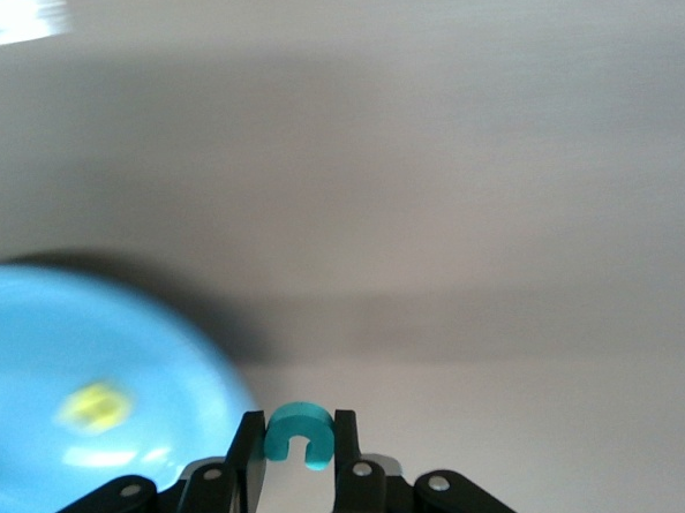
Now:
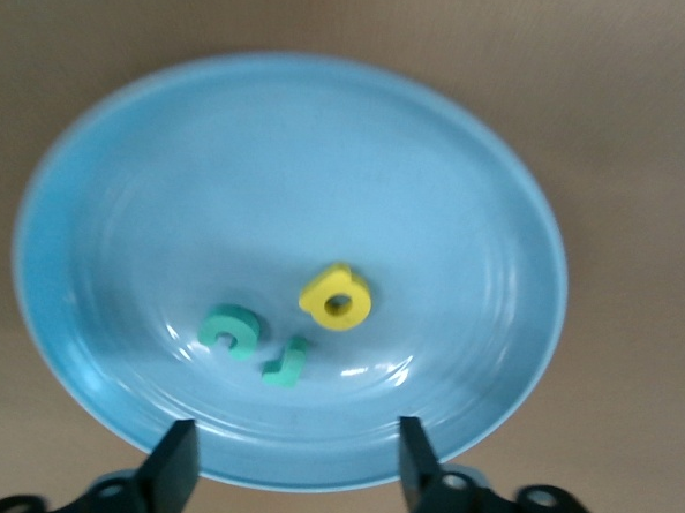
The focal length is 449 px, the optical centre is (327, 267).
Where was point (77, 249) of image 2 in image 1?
out of view
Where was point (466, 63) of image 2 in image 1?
[109, 235]
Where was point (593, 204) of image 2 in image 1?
[255, 308]
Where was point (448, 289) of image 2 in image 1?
[176, 387]
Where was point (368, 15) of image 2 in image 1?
[31, 219]
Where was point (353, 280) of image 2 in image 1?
[99, 391]
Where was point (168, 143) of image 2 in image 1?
out of view
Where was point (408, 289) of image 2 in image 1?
[148, 391]
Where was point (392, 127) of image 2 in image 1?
[70, 286]
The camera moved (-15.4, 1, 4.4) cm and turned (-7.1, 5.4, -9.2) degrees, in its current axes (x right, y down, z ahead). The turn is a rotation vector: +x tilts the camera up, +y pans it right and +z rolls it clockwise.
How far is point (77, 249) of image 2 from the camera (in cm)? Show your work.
In image 1: out of view, so can't triangulate
Depth by eye ≈ 16.5 cm
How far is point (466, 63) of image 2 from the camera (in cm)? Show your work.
In image 1: (109, 235)
Lens distortion: small
Corrected for the turn = (109, 235) rotated by (7.1, -5.4, 9.2) degrees = (62, 134)
Parallax in x = 62 - 466 = -404 px
Pixels from centre = 62 - 327 = -265 px
Depth = (focal length · move right - pixels from centre · move ahead) / parallax = (449 · (-15.4) - (-265) · 4.4) / (-404) = (-6914.6 - (-1166)) / (-404) = -5748.6 / (-404) = 14.2 cm
